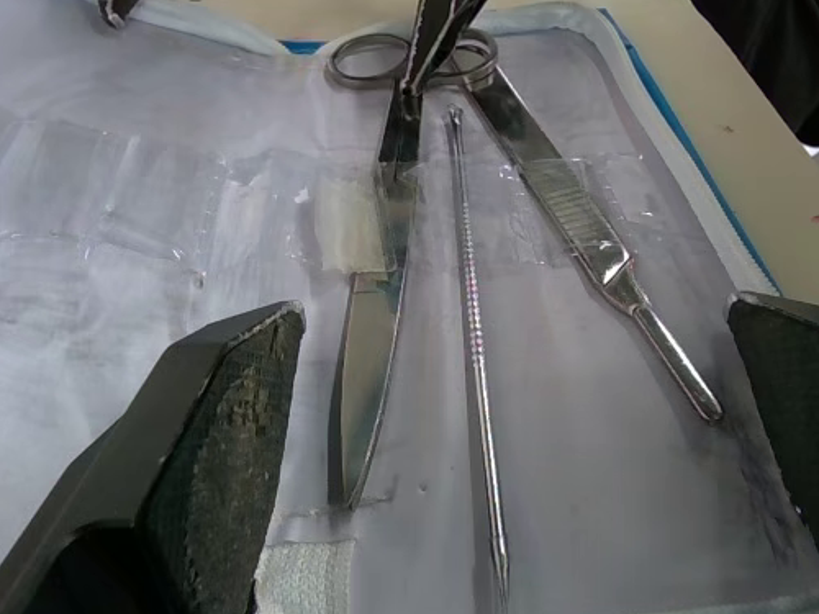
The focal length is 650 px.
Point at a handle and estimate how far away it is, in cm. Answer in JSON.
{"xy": [669, 349], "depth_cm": 10.5}
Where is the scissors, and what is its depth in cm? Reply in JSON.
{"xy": [374, 308], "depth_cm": 11.0}
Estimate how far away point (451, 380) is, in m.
0.102
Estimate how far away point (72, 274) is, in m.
0.108
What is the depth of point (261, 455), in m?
0.082
